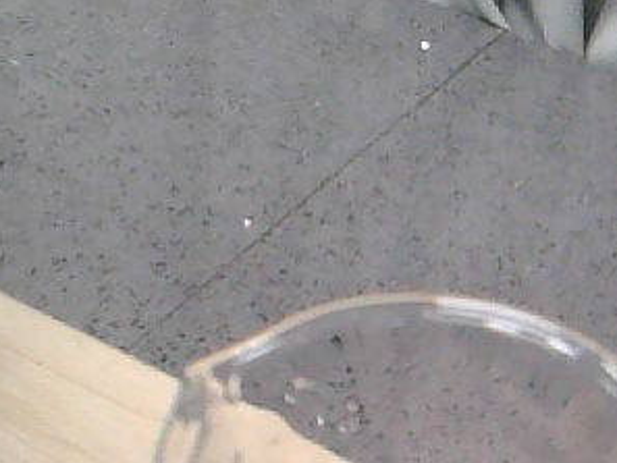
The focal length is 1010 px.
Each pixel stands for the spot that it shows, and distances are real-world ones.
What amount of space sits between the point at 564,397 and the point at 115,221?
29.5 centimetres

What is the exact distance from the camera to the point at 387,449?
12.0cm

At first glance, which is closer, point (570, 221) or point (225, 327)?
point (225, 327)

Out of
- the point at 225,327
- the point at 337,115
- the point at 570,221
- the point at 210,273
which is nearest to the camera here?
the point at 225,327

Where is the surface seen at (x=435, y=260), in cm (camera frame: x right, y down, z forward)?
(4.7, 1.1, 37.5)

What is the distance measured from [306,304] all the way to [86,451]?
0.11m

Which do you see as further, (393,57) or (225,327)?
(393,57)

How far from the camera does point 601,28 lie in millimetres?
515

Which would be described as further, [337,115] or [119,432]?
[337,115]

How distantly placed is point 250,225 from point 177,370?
0.08 m

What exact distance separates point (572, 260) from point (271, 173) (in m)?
0.12

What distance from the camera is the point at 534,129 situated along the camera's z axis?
1.509 ft

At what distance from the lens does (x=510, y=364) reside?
0.344 ft

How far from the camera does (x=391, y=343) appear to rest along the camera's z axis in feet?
0.35

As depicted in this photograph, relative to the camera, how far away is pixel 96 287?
1.145 ft

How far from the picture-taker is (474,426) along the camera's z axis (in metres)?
0.11

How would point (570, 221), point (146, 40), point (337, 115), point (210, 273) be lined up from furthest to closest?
1. point (146, 40)
2. point (337, 115)
3. point (570, 221)
4. point (210, 273)

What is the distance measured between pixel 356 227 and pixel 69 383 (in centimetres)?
13.8

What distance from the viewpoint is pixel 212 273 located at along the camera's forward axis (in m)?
0.36

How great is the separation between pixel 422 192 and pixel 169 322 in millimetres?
127

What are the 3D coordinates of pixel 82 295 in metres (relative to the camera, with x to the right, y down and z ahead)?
(-0.074, 0.022, 0.345)

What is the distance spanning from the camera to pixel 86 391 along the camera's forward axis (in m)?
0.28

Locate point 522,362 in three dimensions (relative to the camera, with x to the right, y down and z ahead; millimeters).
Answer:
(22, 14, 104)
